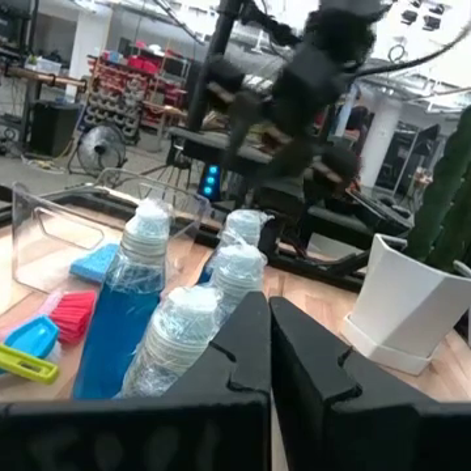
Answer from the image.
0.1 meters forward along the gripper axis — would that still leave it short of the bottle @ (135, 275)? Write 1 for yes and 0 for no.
1
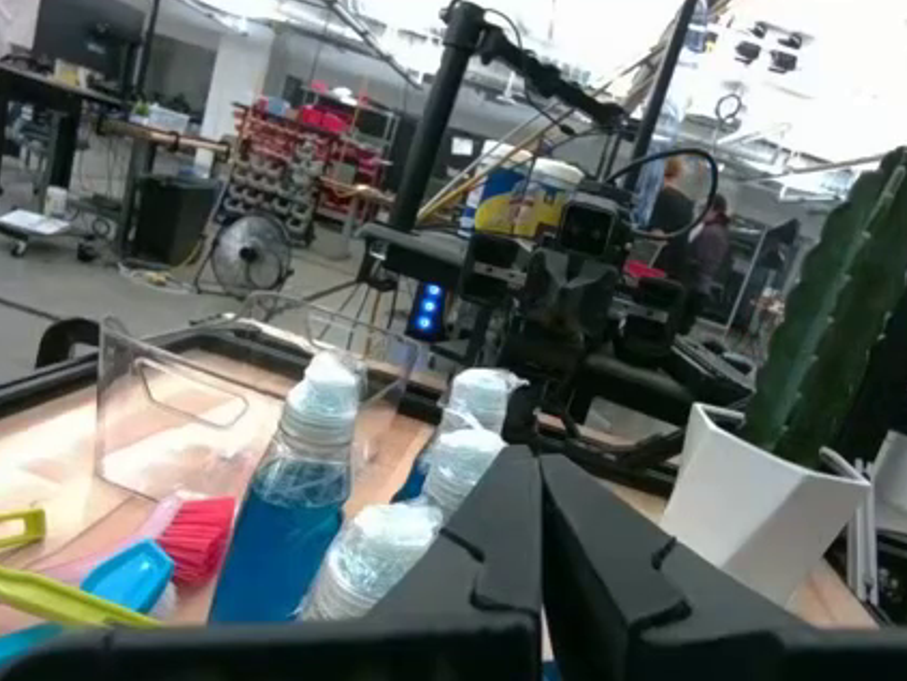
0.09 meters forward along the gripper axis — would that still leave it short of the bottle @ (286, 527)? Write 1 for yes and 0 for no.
1
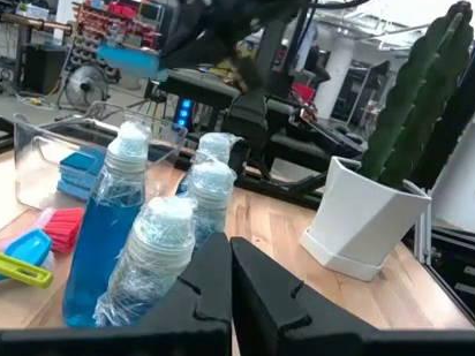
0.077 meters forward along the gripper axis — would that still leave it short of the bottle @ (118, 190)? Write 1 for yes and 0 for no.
1
